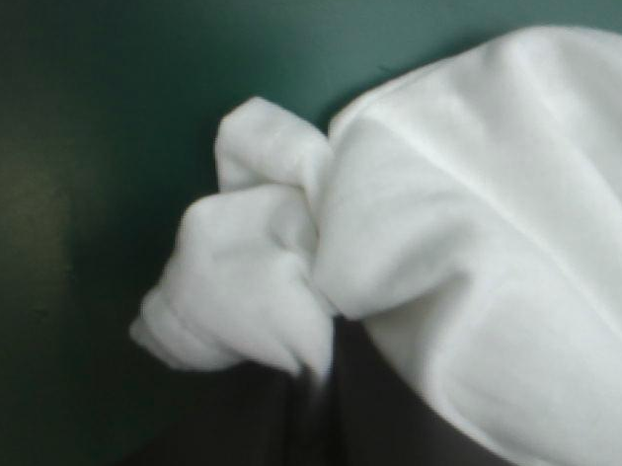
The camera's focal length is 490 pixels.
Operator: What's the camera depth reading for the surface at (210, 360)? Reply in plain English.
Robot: Around 0.100 meters.
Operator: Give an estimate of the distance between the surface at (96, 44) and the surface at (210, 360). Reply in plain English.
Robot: It's about 0.072 meters.
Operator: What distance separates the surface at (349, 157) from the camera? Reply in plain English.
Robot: It's 0.105 meters away.
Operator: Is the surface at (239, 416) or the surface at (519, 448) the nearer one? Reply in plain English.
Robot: The surface at (239, 416), it seems.
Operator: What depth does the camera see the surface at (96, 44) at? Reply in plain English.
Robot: Around 0.104 meters.
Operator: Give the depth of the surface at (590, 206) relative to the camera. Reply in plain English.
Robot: 0.110 meters from the camera.
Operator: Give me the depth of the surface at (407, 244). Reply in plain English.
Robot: Approximately 0.102 meters.
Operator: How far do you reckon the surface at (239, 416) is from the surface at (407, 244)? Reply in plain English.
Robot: It comes to 0.049 meters.
